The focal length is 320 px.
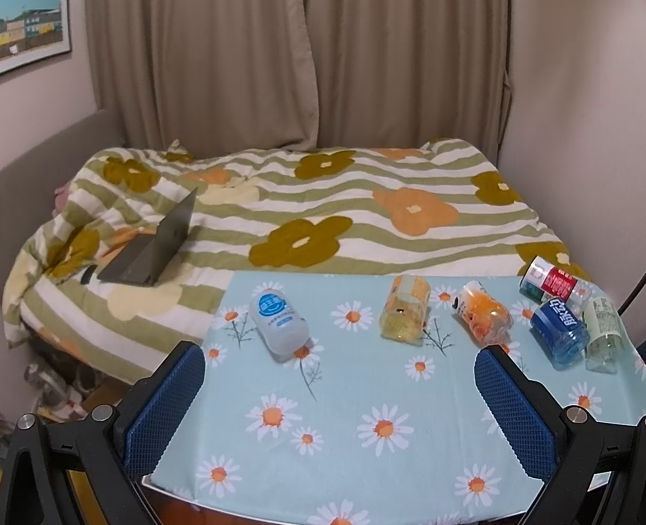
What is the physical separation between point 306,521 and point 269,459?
8.6cm

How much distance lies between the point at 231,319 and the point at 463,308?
1.137 ft

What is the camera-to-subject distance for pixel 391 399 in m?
0.37

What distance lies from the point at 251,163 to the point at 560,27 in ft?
4.86

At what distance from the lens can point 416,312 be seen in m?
0.41

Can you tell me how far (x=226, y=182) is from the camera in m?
1.24

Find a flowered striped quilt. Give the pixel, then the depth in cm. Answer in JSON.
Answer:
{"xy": [333, 216], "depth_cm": 99.4}

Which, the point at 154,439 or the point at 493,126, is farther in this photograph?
the point at 493,126

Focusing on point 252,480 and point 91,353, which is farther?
point 91,353

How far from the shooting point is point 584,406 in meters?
0.30

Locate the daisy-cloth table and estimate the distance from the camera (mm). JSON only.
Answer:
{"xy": [396, 419], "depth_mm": 343}

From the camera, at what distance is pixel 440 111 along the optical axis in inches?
58.98

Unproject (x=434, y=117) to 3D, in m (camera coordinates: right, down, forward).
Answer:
(0.595, -0.777, 1.526)

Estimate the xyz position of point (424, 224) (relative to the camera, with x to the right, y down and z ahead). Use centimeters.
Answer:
(32.2, -12.2, 98.1)

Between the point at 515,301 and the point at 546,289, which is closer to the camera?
the point at 546,289

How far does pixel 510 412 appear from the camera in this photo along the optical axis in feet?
0.26

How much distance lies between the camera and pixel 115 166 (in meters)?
1.08

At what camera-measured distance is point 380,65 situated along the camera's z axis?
52.59 inches

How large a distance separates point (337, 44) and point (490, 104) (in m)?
0.83

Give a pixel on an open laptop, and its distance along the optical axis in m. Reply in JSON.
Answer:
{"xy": [156, 247], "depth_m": 0.774}
